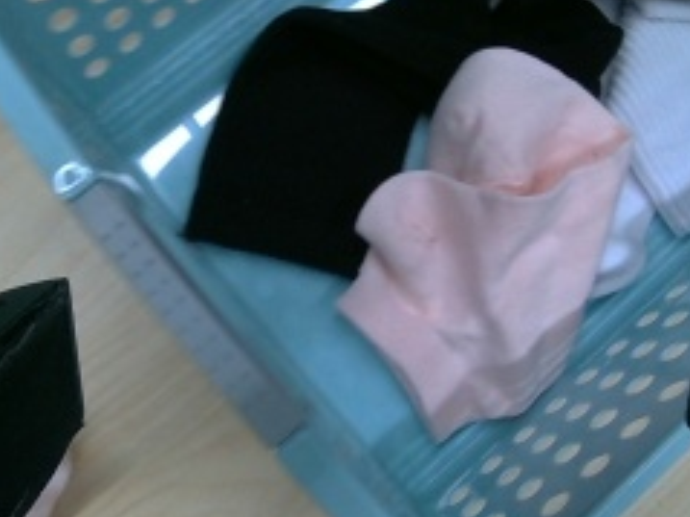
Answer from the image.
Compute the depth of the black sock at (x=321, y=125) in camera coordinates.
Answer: Estimated at 23.9 cm.
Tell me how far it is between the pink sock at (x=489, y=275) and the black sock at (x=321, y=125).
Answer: Straight line: 8.4 cm.
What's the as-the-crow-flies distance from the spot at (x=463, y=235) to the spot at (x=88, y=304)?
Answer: Around 13.9 cm, point to point.
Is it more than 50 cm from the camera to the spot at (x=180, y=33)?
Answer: No.
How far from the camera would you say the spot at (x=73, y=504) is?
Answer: Its depth is about 22.1 cm.
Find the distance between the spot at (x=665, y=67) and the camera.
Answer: The spot at (x=665, y=67) sits about 24.2 cm away.
